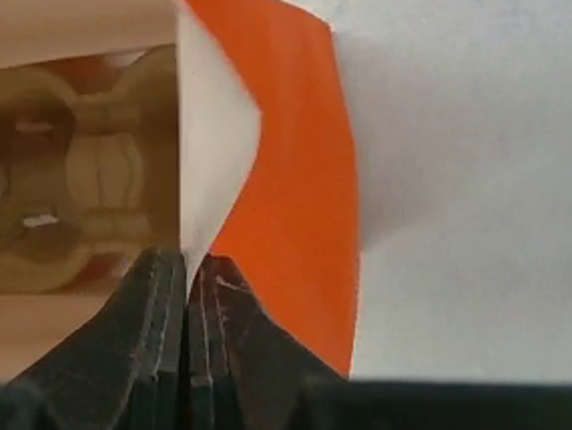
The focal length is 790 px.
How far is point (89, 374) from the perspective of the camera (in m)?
0.084

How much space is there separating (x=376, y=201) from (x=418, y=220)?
0.021m

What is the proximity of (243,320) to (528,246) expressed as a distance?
0.298 metres

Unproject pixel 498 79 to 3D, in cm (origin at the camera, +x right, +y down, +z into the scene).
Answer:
(9.7, -6.3, 37.4)

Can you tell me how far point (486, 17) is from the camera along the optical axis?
372 millimetres

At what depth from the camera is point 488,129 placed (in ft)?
1.235

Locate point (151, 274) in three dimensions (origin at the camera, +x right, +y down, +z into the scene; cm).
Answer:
(-2.1, 0.9, 12.4)

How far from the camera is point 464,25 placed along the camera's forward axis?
1.224ft

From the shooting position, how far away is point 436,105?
37.7cm

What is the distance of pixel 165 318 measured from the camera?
4.15 inches

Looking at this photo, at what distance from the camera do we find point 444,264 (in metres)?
0.383

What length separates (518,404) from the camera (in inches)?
1.37

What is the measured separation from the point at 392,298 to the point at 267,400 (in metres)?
0.313

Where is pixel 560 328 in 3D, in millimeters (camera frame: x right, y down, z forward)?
(124, 51, 382)

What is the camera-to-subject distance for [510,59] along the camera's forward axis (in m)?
0.373
